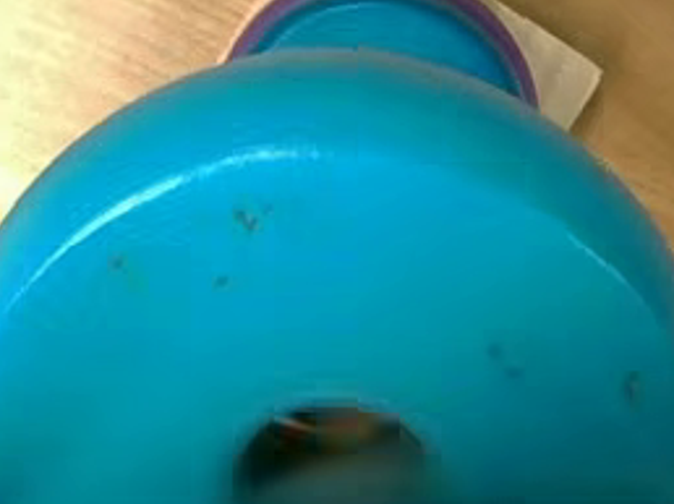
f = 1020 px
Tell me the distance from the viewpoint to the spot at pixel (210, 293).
The distance from the camera to the spot at pixel (210, 293) is 2.9 in.
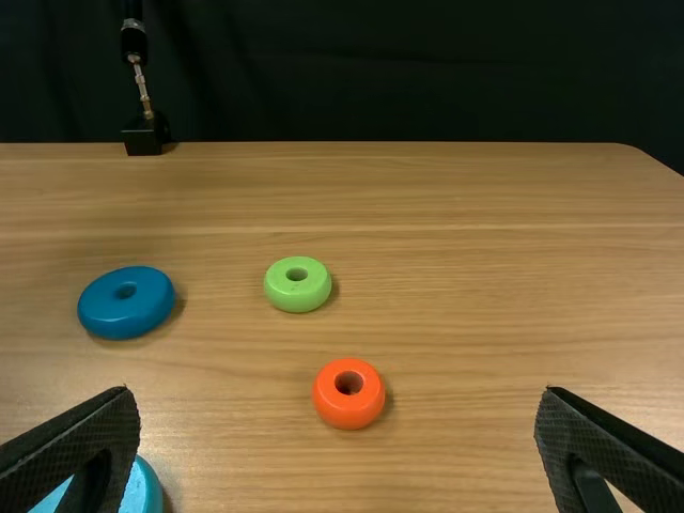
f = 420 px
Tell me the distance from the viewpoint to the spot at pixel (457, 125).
The distance from the camera to the spot at pixel (457, 125) is 27.2 in.
